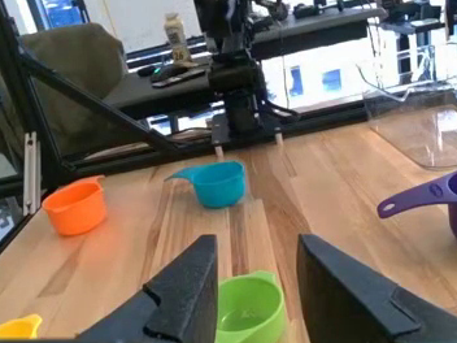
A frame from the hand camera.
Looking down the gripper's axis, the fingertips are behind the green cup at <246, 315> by 0.189 m.
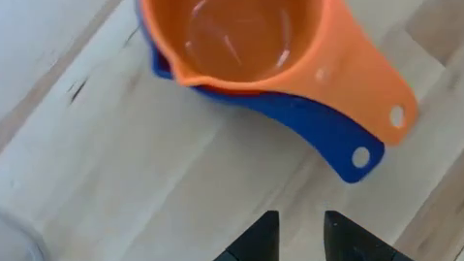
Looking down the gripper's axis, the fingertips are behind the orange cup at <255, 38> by 0.105 m.
